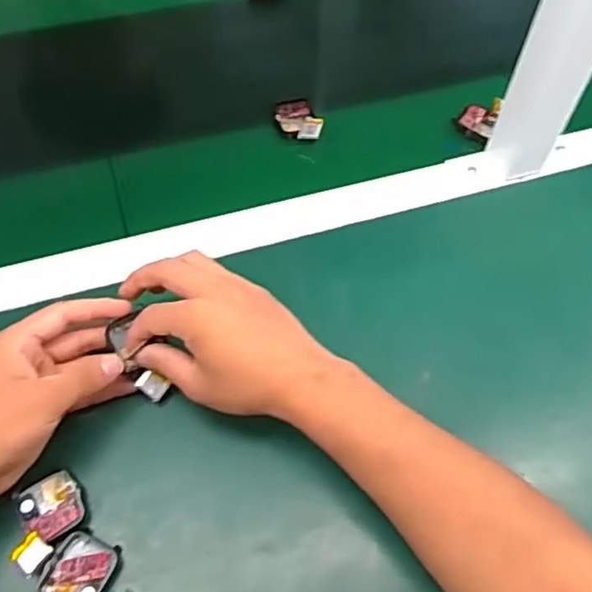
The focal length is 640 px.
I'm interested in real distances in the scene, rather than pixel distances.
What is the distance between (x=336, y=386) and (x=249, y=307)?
7.3 centimetres

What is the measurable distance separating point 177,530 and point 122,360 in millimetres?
115

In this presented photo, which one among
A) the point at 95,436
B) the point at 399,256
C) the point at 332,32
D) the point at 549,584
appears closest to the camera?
the point at 549,584

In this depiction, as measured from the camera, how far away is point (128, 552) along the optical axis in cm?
40.8

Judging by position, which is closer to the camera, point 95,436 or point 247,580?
point 247,580

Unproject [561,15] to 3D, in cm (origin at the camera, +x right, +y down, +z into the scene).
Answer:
(18.6, -19.6, 43.4)

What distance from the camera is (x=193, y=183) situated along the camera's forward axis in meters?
0.574

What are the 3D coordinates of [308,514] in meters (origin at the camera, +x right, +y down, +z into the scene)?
(0.008, 0.140, 0.415)

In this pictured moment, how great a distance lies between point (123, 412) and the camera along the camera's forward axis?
44.8cm

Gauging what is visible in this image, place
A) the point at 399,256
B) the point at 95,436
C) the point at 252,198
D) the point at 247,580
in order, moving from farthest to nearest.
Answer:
the point at 252,198
the point at 399,256
the point at 95,436
the point at 247,580

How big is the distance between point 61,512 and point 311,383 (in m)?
0.180

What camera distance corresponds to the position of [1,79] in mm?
980

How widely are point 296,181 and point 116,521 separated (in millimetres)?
322

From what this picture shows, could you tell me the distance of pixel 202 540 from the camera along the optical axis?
16.21 inches

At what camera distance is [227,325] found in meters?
0.390

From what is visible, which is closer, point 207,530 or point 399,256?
point 207,530

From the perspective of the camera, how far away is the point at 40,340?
410mm

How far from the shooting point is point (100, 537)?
411 mm

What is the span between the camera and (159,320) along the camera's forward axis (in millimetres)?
404

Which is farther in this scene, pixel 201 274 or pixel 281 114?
pixel 281 114

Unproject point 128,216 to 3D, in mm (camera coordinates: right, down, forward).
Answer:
(-143, -69, 545)

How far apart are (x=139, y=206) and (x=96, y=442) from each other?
0.210m

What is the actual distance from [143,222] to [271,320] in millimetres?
199
